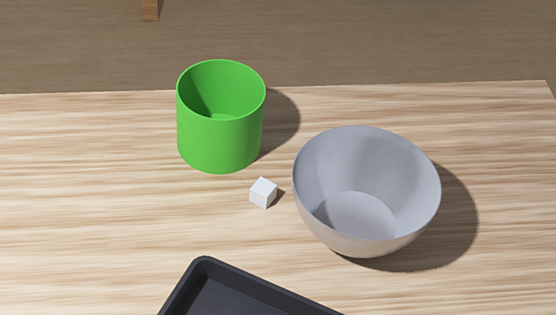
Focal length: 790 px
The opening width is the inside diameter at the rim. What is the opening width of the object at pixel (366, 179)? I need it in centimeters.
Approx. 16.2cm.
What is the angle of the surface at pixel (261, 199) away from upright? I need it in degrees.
Approx. 1 degree.
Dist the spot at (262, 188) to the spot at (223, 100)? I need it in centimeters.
Approx. 14.9cm.
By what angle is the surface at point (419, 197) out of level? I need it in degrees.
Approx. 65 degrees.
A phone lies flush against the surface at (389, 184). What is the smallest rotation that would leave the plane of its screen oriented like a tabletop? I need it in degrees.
Approx. 57 degrees.
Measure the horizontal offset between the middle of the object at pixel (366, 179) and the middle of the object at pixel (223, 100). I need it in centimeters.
Approx. 20.3cm.
